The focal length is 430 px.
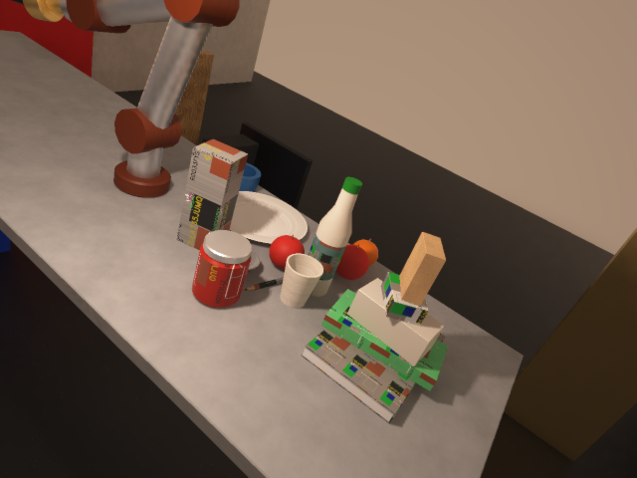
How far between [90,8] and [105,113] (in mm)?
382

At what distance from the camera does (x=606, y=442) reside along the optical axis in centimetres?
203.7

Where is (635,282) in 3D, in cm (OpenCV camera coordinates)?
(115.4, 15.8, 156.2)

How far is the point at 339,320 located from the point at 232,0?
570 mm

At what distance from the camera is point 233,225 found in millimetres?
906

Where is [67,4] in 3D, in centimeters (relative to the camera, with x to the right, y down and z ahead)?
(-52.4, -48.9, 89.5)

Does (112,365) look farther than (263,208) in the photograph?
Yes

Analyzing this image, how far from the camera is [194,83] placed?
223.3 cm

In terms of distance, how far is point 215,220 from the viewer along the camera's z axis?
30.54 inches

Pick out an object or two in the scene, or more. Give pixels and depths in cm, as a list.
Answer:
- box (391, 329): 66.8 cm
- jar (221, 268): 65.4 cm
- cup (299, 283): 72.4 cm

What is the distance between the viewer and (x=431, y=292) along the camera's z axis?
105.48 inches

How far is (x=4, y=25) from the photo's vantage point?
82.63 inches

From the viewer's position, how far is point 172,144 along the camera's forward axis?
36.00 inches

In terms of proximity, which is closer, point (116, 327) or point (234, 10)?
point (116, 327)

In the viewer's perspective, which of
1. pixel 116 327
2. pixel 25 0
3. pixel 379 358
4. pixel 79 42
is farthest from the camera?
pixel 79 42

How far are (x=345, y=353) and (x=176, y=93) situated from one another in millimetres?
566

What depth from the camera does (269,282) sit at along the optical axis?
784mm

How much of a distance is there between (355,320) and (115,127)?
60.5 centimetres
